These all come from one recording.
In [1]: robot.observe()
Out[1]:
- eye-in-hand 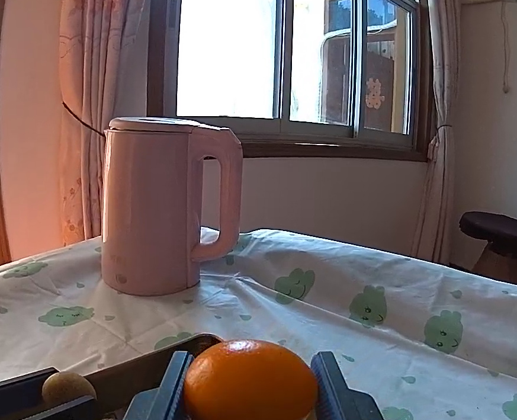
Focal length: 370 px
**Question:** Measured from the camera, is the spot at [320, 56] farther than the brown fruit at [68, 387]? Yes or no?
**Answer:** Yes

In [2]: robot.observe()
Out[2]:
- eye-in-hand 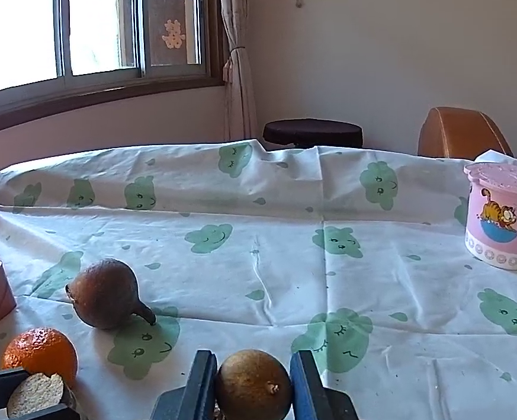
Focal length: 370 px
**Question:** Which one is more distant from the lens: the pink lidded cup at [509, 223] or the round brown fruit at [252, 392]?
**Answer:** The pink lidded cup

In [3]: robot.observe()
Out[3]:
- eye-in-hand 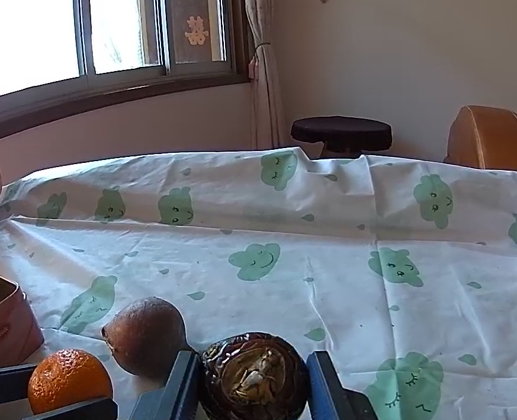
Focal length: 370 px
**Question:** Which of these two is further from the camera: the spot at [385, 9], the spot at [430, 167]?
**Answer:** The spot at [385, 9]

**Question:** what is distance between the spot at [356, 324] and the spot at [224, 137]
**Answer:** 2.05 m

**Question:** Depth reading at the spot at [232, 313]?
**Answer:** 0.25 m

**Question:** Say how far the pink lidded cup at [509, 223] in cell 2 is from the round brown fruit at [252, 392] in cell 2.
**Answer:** 0.30 m

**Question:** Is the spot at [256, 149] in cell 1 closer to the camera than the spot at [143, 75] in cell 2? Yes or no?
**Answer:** Yes

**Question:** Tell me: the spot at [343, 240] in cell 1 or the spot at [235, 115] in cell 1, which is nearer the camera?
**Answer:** The spot at [235, 115] in cell 1

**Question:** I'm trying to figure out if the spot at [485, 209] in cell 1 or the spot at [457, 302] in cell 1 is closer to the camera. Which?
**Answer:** The spot at [457, 302] in cell 1

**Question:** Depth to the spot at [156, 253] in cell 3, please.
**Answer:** 0.34 m

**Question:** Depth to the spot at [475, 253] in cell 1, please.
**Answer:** 2.07 m

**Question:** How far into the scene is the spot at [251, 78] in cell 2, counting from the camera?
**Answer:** 2.39 m

